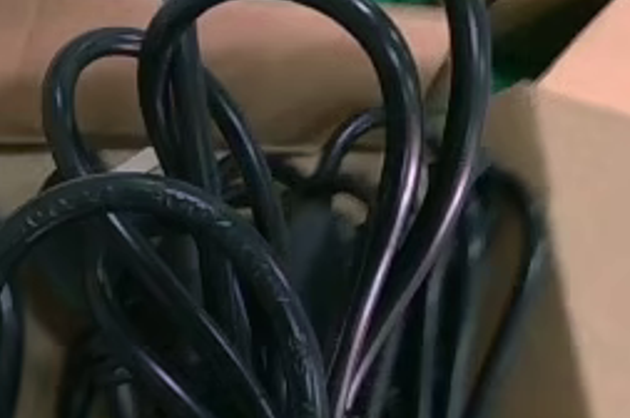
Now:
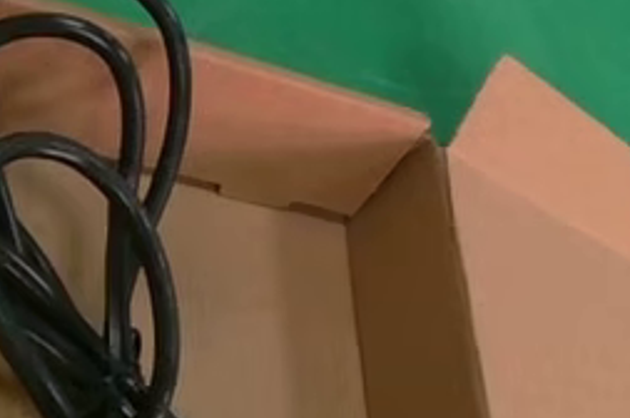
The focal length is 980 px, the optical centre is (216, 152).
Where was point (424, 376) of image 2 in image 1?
out of view
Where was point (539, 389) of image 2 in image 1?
out of view
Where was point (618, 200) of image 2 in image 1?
out of view
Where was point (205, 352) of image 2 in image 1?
out of view
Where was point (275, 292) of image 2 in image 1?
out of view
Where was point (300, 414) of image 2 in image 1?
out of view
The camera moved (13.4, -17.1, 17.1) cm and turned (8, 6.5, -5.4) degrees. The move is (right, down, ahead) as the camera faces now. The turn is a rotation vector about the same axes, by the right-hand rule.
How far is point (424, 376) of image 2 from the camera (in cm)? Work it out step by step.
In image 1: out of view, so can't triangulate
Estimated depth ≈ 32.1 cm
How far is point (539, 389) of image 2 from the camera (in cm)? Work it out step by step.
In image 1: out of view, so can't triangulate
Estimated depth ≈ 32.9 cm
